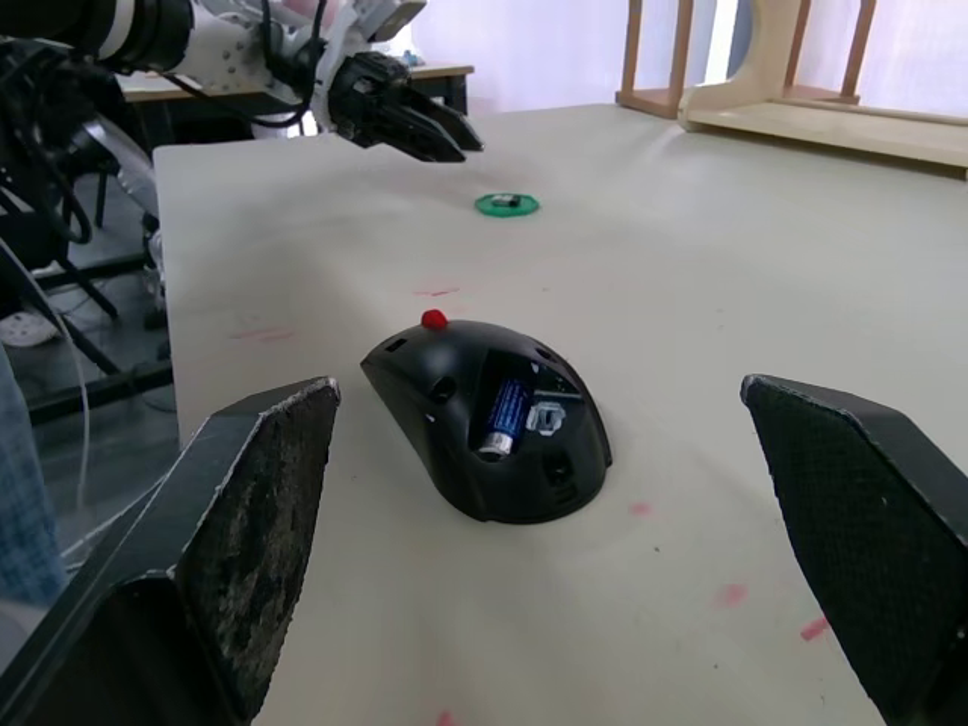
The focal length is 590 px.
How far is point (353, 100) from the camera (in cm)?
44.2
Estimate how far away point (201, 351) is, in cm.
27.0
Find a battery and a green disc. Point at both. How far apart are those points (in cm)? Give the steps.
Battery: at (508, 415), depth: about 19.1 cm
Green disc: at (495, 204), depth: about 43.4 cm
Offset across the image: about 12.7 cm
Depth offset = 43.4 - 19.1 = 24.3 cm
Distance = sqrt(offset across the image^2 + depth offset^2) = sqrt(12.7^2 + 24.3^2) = 27.4 cm
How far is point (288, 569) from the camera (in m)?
0.076
